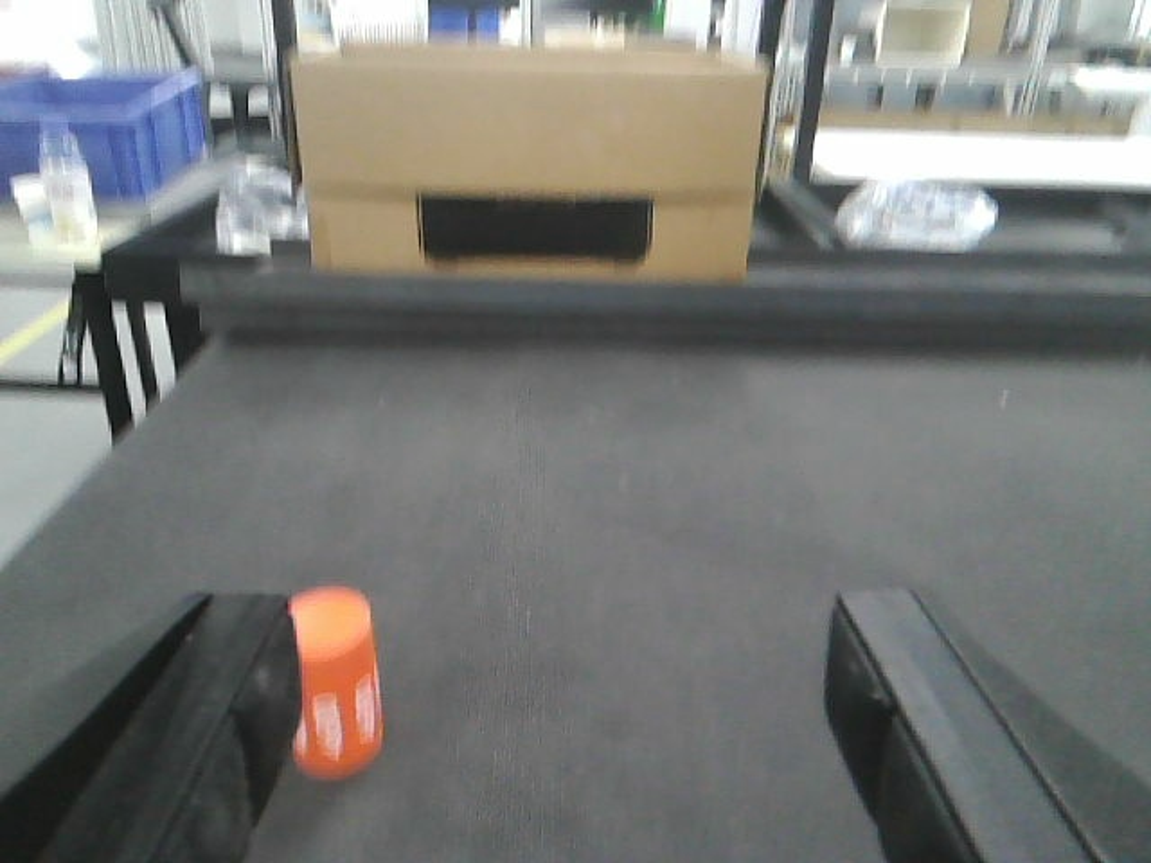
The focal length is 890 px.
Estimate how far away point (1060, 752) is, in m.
0.08
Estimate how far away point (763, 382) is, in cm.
86.2
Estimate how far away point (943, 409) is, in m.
0.82
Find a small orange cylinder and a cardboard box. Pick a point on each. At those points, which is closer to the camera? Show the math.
Small orange cylinder: pixel (337, 680), depth ≈ 41.5 cm
Cardboard box: pixel (524, 162), depth ≈ 86.8 cm
Comparison: 41.5 < 86.8
Closer: small orange cylinder
